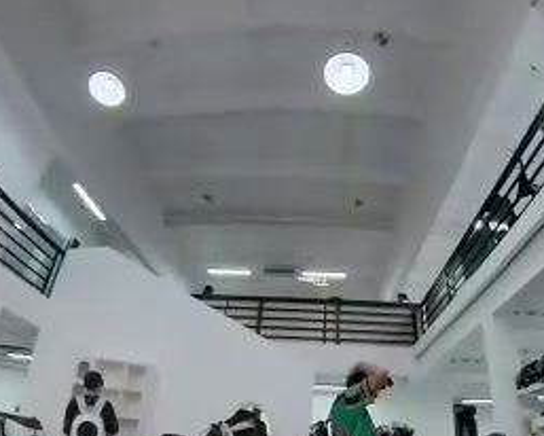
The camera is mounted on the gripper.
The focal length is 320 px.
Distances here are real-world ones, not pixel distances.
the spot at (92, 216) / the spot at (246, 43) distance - 375 centimetres
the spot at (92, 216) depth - 562 centimetres
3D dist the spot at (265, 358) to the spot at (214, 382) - 63 centimetres
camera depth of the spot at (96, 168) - 511 centimetres
